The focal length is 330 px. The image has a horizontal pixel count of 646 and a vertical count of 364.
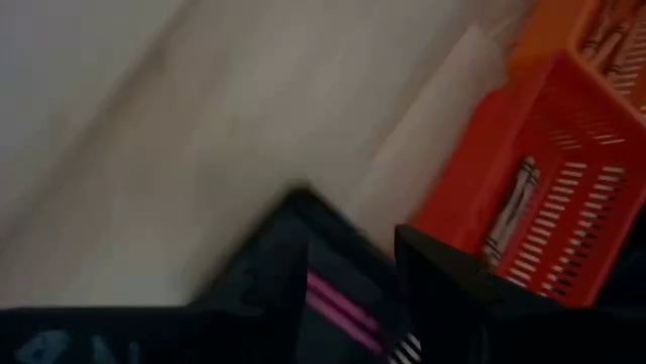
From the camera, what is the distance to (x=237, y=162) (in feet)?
0.63

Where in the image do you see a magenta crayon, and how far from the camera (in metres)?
(346,306), 0.208 metres

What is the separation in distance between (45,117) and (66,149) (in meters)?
0.02

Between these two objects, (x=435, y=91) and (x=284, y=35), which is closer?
(x=284, y=35)

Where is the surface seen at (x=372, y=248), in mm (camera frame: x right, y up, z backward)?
(29, -39, -201)

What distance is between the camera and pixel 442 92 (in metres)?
0.23

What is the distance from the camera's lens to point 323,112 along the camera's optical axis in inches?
7.99

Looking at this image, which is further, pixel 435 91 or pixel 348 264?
pixel 435 91

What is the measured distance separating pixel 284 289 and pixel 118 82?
161 mm

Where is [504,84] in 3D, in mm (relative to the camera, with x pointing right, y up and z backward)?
(132, 74, -239)

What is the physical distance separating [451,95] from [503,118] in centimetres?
4.3

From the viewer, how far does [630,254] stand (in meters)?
0.26

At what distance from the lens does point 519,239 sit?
0.818 ft

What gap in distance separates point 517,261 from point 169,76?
0.27m

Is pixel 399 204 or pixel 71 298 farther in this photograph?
pixel 399 204

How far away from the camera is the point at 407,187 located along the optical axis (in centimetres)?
22.6

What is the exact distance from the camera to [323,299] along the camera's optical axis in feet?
0.67

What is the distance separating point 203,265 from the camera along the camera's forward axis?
0.19m
